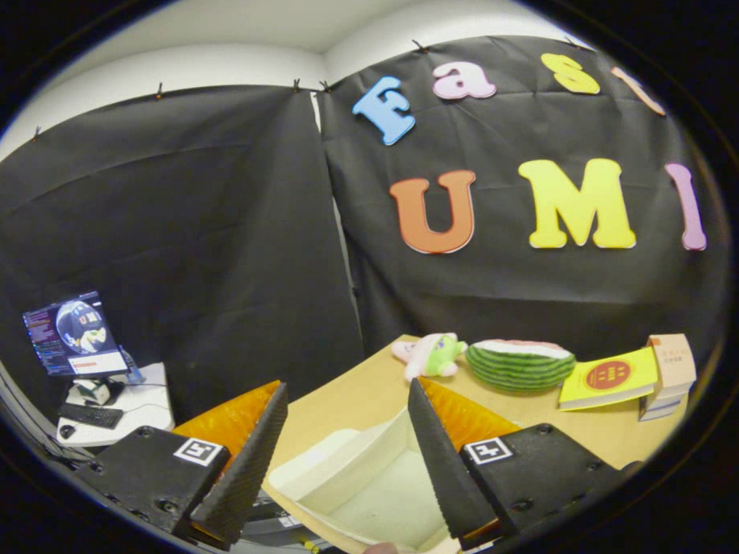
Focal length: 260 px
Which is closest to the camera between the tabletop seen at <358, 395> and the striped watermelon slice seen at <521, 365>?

The striped watermelon slice.

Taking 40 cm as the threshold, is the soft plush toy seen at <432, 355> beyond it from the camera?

Yep.

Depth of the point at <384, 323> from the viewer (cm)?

Approximately 106.6 cm.

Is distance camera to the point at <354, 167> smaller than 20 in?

Nope.

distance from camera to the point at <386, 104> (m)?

Approximately 0.760 m.

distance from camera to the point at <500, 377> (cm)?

Approximately 53.8 cm.

